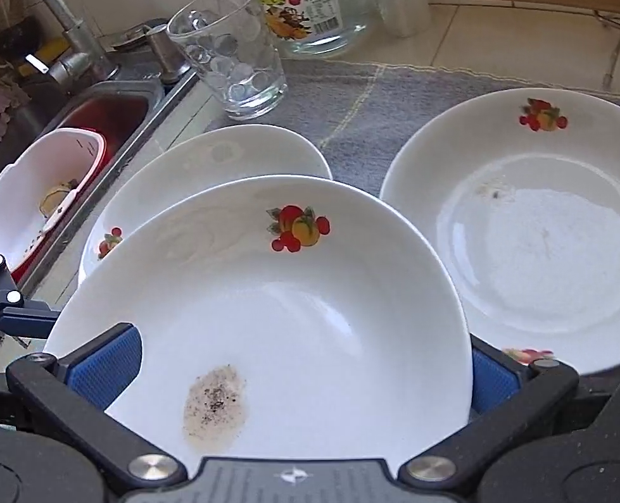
Query: depth of the surface at [289, 243]
Options: 176 mm | 387 mm | 849 mm
Result: 176 mm
Query: Is the surface at [475, 300] farther from the camera than the surface at [300, 229], or is it the other way around?
Options: the surface at [300, 229] | the surface at [475, 300]
Result: the surface at [475, 300]
Query: Estimate the distance between the camera and the surface at [159, 405].
Options: 167 mm | 239 mm
Result: 167 mm
Query: how far away is the surface at [300, 229] from the surface at [166, 15]
Options: 582 mm | 337 mm
Result: 582 mm
Query: Range to the surface at [50, 416]?
Options: 66 mm | 41 mm
Result: 66 mm
Query: What's the camera depth reading for the surface at [166, 15]?
Options: 320 mm | 604 mm
Result: 604 mm
